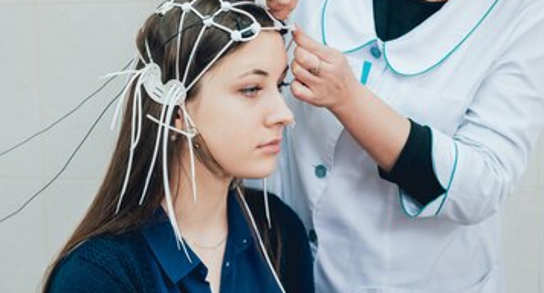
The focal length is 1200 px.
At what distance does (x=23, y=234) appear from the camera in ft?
9.65

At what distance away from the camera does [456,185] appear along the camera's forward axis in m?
1.67

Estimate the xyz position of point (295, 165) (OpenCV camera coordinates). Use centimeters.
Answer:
(4, 3, 182)

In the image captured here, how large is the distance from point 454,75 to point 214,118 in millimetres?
359

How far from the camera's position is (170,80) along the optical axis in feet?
5.48

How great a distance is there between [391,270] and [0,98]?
1434 mm

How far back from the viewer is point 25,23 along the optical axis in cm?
286

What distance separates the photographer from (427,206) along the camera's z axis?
1.68 meters

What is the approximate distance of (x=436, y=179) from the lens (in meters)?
1.66

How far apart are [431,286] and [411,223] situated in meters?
0.10

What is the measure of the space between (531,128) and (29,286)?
1.59 meters

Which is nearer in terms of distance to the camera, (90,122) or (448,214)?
(448,214)

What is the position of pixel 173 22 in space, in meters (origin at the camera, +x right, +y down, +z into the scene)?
(-0.14, -0.17, 1.67)

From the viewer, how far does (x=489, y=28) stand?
1775mm

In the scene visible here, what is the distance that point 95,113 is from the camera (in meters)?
2.85

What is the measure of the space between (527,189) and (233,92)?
125 cm

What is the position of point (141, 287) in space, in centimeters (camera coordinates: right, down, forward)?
(-18, 19, 162)

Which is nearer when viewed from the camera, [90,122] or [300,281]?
[300,281]

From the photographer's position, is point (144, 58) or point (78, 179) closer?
point (144, 58)

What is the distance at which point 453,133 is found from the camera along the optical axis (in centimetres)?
177

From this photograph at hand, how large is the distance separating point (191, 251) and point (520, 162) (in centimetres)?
50
